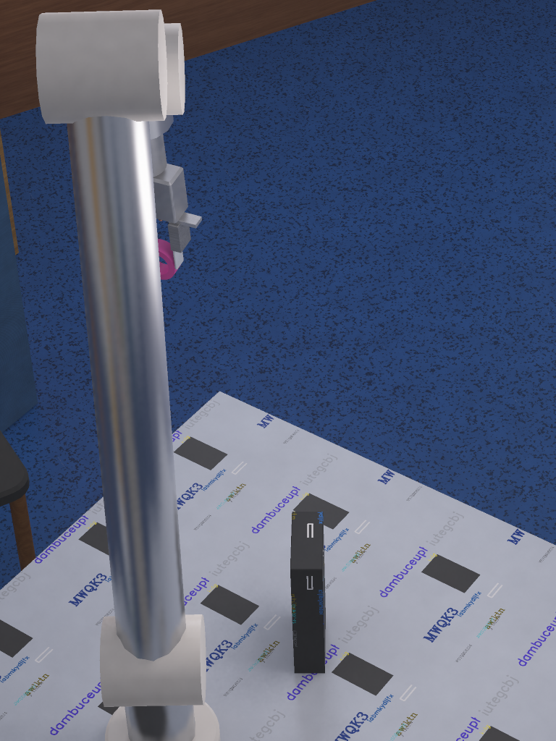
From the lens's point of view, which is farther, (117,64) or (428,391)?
(428,391)

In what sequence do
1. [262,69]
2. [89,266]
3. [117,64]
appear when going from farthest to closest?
[262,69] → [89,266] → [117,64]

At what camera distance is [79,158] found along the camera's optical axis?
1.763 meters

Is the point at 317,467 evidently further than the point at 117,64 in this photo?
Yes

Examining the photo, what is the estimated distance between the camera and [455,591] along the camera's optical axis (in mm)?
2387

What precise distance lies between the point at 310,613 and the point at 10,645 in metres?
0.387

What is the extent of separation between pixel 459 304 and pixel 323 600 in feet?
6.523

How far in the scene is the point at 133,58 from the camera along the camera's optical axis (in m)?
1.696

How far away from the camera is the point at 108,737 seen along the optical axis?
86.07 inches

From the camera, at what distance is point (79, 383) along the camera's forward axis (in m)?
4.013

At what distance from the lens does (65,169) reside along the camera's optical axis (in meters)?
4.611

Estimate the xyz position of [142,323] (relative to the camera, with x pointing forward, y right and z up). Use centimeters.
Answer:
(184.9, -13.0, 4.6)

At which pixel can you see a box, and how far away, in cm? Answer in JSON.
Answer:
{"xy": [308, 591], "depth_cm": 220.1}

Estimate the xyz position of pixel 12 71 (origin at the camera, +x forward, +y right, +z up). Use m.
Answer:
(4.728, -0.652, 0.736)

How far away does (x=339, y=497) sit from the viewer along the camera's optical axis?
252.0cm

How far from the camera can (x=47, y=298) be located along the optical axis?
4.234 m

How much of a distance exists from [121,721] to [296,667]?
0.224 m

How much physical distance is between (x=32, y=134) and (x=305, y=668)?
2.691m
